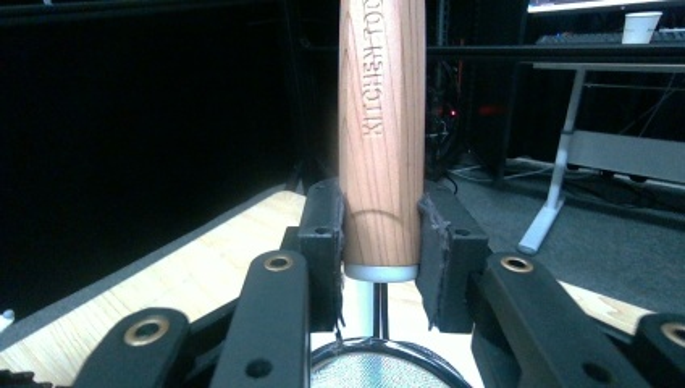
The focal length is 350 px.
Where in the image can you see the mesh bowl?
(380,369)

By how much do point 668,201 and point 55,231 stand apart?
242.2 centimetres

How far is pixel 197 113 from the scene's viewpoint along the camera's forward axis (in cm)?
136.4

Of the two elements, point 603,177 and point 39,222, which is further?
point 603,177

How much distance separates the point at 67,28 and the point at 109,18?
0.113 m

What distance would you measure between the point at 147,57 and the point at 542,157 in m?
1.964

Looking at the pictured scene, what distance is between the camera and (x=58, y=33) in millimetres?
994

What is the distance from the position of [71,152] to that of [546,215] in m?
1.811

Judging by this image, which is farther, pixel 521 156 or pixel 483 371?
pixel 521 156

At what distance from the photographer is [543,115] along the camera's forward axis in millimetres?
1867

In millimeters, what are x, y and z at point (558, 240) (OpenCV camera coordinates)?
(888, 191, 1433)

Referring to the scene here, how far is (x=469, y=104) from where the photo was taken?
6.626 ft

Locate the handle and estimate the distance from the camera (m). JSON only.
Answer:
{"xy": [383, 122], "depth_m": 0.091}

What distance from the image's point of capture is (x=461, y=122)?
2057 millimetres

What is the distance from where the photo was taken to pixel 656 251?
4.361 ft

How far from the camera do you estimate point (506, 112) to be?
5.438 ft

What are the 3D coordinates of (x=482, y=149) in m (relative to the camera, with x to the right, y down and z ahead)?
(0.782, -0.245, 1.955)

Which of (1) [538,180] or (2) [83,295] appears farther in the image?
(1) [538,180]

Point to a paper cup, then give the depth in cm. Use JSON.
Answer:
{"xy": [642, 26], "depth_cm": 93.0}

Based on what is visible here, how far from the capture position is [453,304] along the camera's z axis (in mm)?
78
